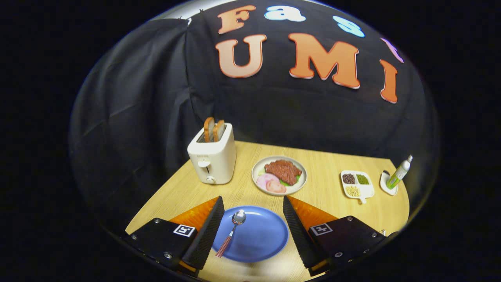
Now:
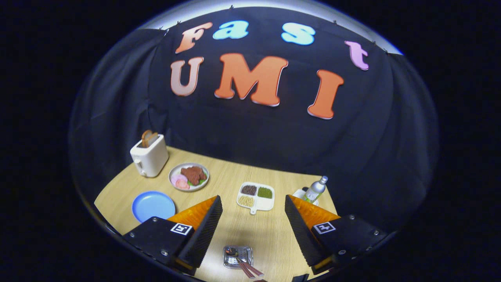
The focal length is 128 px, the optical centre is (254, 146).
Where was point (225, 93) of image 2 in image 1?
[303, 73]
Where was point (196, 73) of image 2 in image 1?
[259, 51]
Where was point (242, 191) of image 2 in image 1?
[345, 181]
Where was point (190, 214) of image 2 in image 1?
on the gripper
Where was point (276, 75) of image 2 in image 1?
[352, 59]
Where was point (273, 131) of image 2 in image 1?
[354, 115]
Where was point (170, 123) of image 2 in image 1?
[220, 114]
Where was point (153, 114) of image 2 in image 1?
[198, 104]
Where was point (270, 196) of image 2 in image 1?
[367, 182]
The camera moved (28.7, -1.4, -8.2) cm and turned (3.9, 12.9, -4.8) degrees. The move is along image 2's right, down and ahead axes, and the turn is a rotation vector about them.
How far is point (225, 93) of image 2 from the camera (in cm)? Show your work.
Same point in image 1: (303, 73)
Lens distortion: too large to triangulate
Depth ≈ 60.3 cm
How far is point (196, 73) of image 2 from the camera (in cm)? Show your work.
Same point in image 1: (259, 51)
Lens distortion: too large to triangulate
Depth ≈ 56.2 cm
